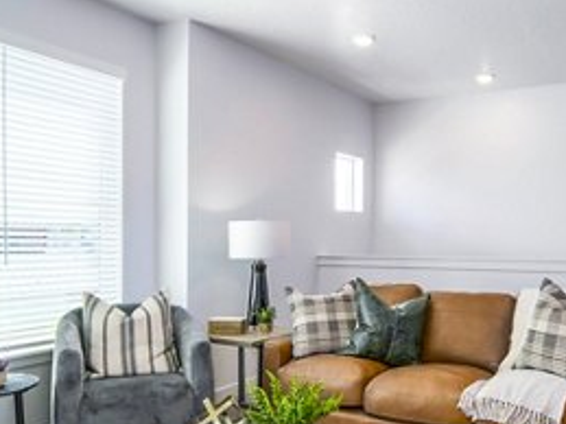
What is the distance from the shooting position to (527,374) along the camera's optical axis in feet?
9.15

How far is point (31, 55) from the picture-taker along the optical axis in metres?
3.68

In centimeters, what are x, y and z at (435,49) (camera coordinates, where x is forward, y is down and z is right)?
(459, -122, 117)

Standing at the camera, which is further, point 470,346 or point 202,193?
point 202,193

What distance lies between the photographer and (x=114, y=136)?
413 cm

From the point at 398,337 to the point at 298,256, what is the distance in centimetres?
198

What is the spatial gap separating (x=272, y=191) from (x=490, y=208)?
7.41 feet

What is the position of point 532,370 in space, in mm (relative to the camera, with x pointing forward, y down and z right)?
(2854, 786, 1240)

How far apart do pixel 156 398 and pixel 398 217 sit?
12.5ft

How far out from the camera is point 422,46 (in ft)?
14.9

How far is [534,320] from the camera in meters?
2.97

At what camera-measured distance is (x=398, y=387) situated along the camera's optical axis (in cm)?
297

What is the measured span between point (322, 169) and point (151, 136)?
1.76 meters

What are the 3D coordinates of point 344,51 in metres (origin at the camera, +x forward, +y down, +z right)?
(4.74, -1.22, 0.49)

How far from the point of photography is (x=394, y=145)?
20.8 feet

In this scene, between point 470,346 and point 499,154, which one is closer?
point 470,346

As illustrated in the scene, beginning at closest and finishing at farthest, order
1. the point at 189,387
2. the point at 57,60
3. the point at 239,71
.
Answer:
the point at 189,387 → the point at 57,60 → the point at 239,71

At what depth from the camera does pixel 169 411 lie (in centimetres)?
309

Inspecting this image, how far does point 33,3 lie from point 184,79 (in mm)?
968

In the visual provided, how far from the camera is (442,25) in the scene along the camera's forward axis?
408 cm

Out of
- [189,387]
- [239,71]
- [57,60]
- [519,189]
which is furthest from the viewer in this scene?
[519,189]

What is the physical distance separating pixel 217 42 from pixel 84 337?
224 centimetres

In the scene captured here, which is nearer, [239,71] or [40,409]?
[40,409]
